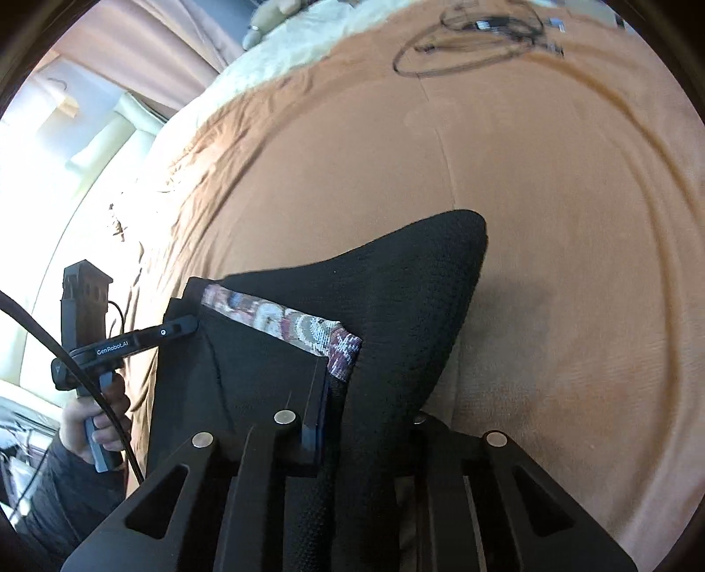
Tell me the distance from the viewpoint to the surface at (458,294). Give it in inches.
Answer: 3.2
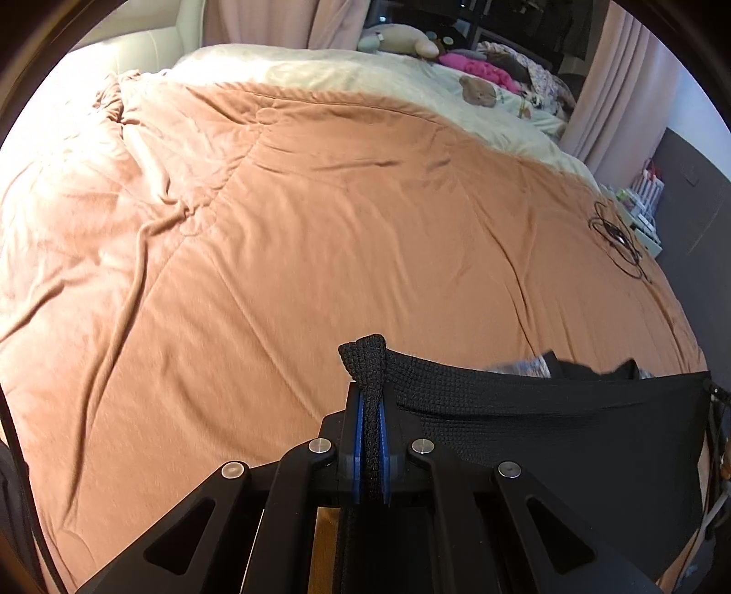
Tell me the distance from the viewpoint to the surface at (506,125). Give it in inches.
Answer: 26.2
